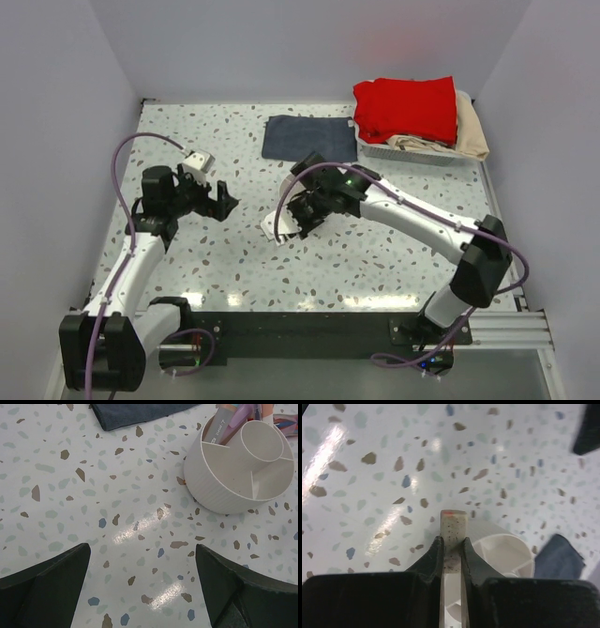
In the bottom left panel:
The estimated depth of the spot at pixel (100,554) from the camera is 27.3 centimetres.
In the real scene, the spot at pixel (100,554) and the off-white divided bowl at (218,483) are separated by 19.6 centimetres, point to point.
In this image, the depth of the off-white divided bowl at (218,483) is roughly 23.3 centimetres.
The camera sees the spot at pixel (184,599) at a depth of 27.8 centimetres.
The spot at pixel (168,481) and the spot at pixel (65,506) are 17.6 centimetres apart.
